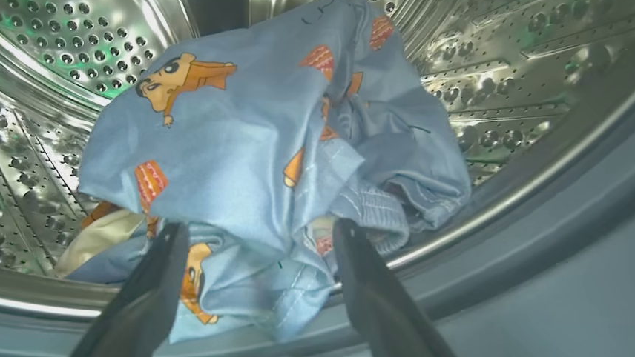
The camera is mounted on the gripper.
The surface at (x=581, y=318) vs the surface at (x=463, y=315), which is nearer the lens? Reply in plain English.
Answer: That would be the surface at (x=581, y=318).
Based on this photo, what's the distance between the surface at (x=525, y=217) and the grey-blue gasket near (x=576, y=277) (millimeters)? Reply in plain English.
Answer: They're about 32 mm apart.
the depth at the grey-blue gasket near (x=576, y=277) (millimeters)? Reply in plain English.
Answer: 137 mm.
